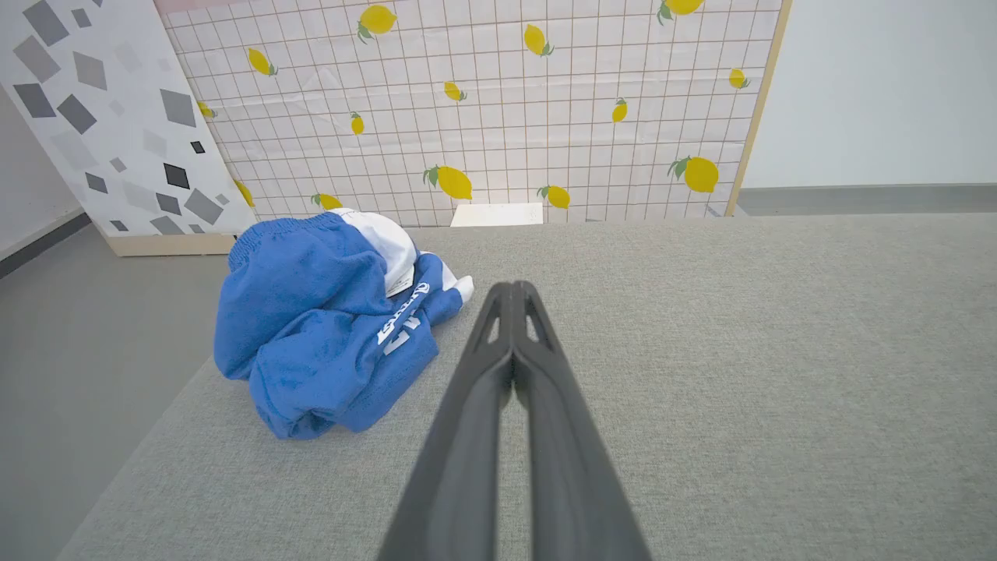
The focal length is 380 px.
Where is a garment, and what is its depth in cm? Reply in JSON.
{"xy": [327, 341], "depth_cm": 23.5}
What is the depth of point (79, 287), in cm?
108.2
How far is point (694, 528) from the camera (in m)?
0.18
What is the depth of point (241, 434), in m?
0.25
